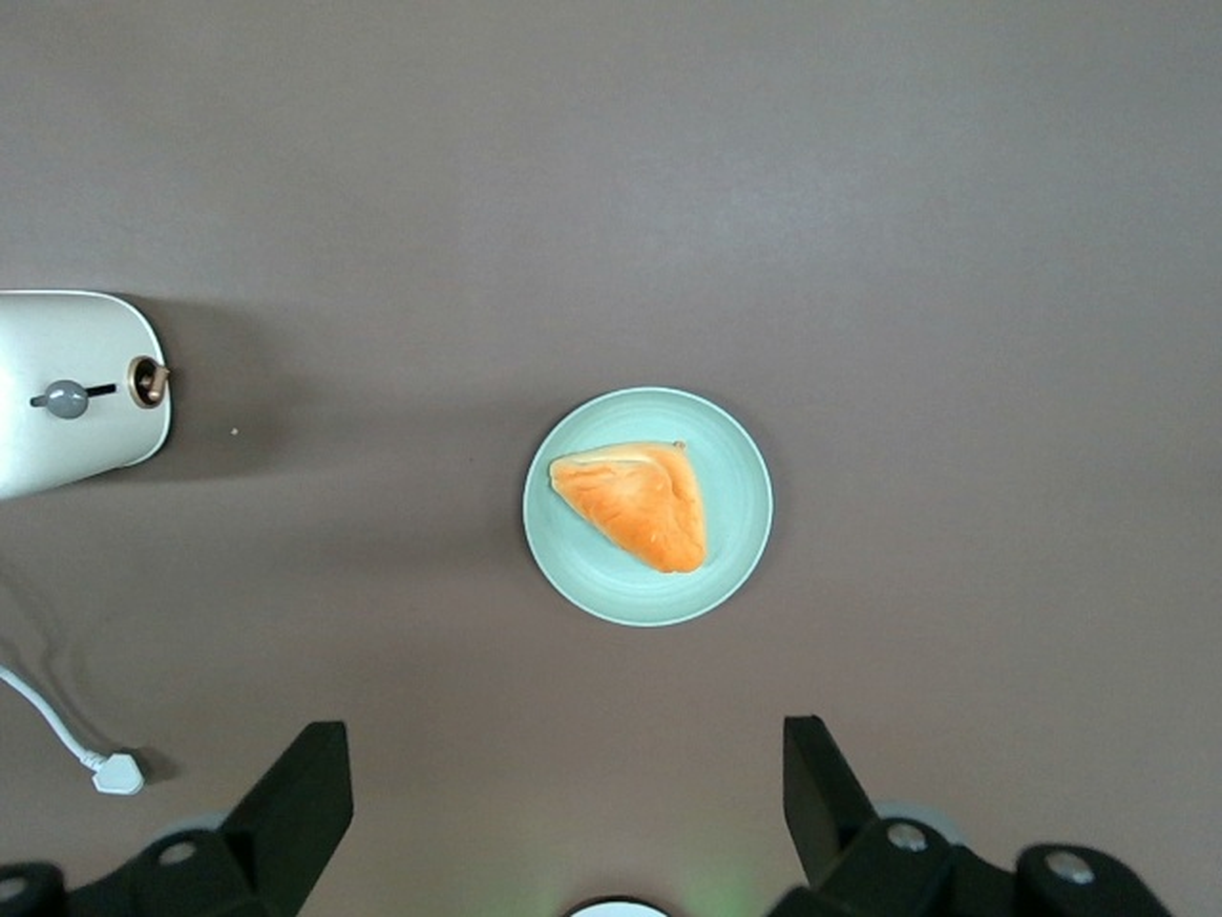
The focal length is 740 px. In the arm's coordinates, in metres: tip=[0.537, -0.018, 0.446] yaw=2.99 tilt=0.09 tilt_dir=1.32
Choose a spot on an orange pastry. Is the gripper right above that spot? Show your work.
Orange pastry: at (634, 491)
Where the gripper would land: (614, 406)
Error right in the image: about 0.015 m
Error up in the image: about -0.061 m
Image right, in the arm's axes = (cos(yaw), sin(yaw)) = (cos(2.99), sin(2.99)) = (-0.989, 0.151)
Image up, in the arm's axes = (-sin(yaw), cos(yaw)) = (-0.151, -0.989)
Move = error right * image right + error up * image up = 0.015 * (-0.989, 0.151) + (-0.061) * (-0.151, -0.989) = (-0.006, 0.063) m
Target = tip + move = (0.537, -0.018) + (-0.006, 0.063) = (0.531, 0.045) m
Length of the move = sqrt((-0.006)^2 + 0.063^2) = 0.063 m
Lined up (within 0.02 m)? 0.063 >= 0.02, so no
